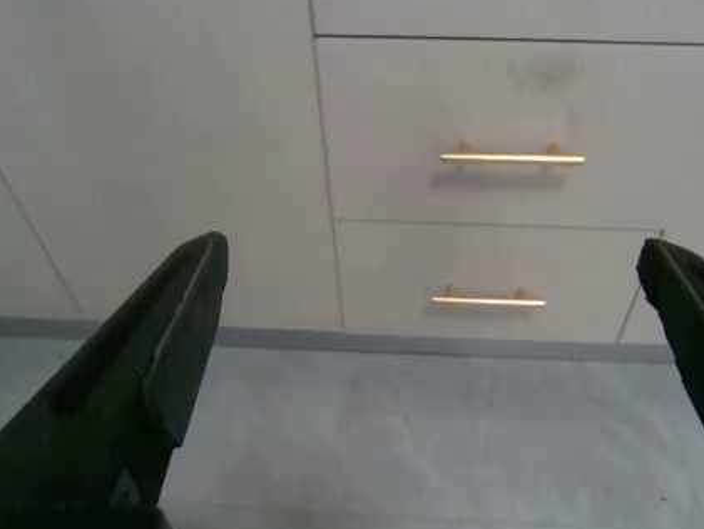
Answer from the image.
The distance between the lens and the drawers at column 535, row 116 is 55.9 cm.
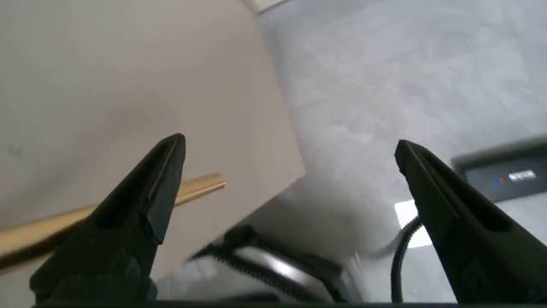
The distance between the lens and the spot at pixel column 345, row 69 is 66.4 cm.
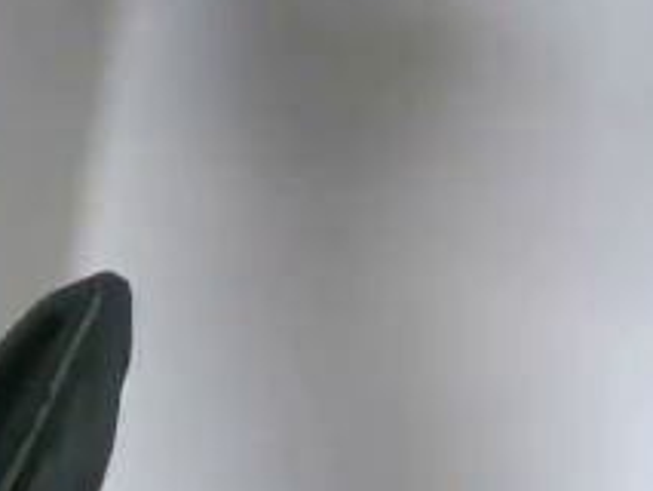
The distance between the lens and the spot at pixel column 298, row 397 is 39.0 cm.
